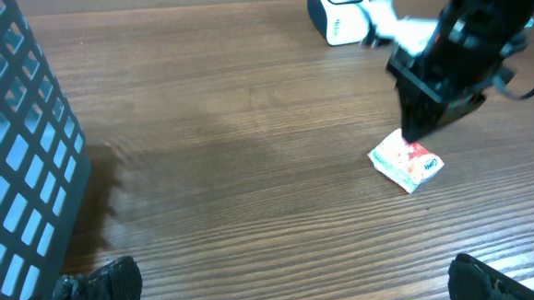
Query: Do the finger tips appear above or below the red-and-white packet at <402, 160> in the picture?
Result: Below
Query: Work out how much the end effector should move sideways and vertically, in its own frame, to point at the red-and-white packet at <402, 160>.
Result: Right: 12.1 cm and down: 7.2 cm
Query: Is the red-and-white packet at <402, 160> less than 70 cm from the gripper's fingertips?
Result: Yes
